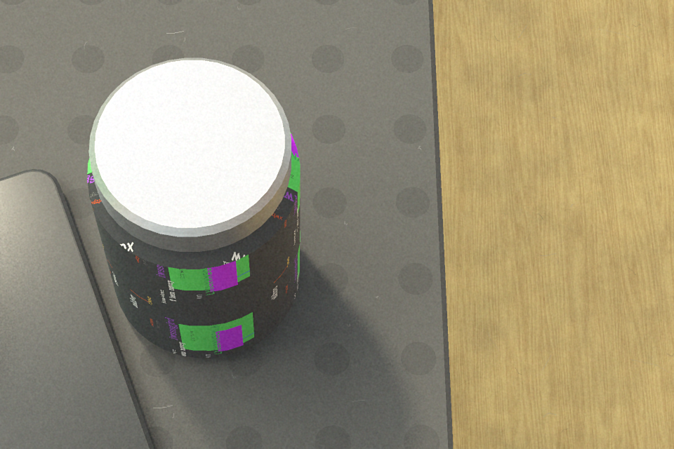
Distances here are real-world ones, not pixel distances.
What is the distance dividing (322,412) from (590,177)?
1077 mm

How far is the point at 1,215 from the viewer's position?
1.892 ft

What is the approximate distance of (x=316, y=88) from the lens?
2.004 feet

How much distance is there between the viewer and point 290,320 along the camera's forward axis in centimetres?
57.1

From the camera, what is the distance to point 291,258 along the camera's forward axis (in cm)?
52.8

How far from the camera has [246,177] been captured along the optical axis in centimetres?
47.8

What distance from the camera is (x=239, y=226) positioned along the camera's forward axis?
0.475m

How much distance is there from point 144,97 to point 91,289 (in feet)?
0.336

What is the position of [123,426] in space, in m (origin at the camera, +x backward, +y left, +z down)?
(-0.545, 0.072, 0.068)

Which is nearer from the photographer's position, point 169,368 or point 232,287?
point 232,287

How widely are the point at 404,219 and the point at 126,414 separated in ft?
0.407

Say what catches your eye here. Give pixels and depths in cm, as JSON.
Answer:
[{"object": "jar", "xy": [197, 205], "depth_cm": 47.4}]

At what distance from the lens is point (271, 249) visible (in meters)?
0.500

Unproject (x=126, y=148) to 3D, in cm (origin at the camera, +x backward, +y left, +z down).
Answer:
(-48.1, 6.3, -2.3)

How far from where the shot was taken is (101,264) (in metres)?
0.579

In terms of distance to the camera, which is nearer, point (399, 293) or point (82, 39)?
point (399, 293)
